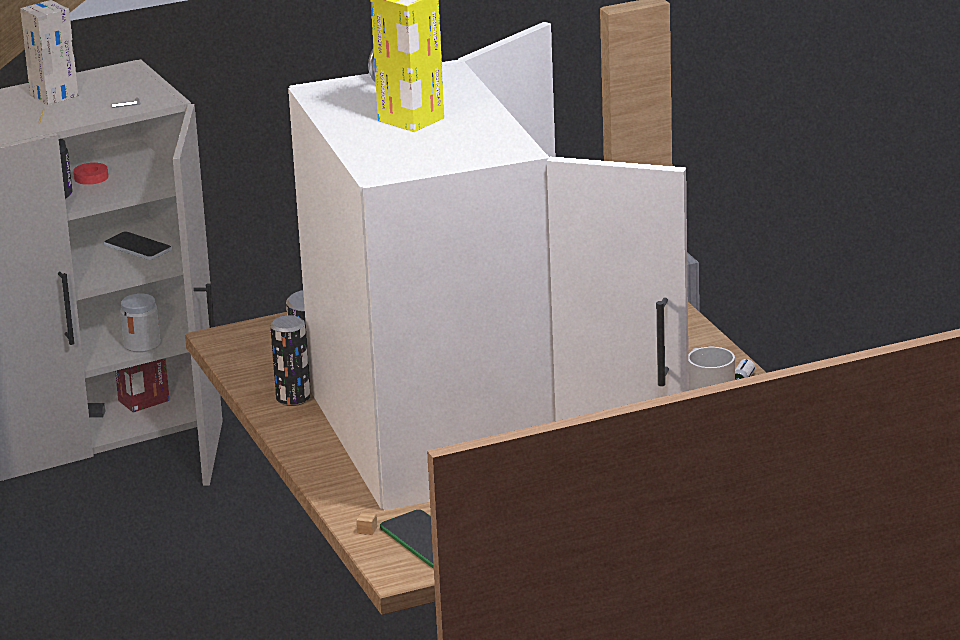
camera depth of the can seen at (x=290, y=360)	4.72 m
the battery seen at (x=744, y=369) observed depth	4.76 m
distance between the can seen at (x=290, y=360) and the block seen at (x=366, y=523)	0.42 m
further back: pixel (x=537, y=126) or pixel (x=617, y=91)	Pixel (x=617, y=91)
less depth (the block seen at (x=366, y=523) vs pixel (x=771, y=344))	The block seen at (x=366, y=523)
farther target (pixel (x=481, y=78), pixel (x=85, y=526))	Pixel (x=85, y=526)
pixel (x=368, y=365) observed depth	4.38 m
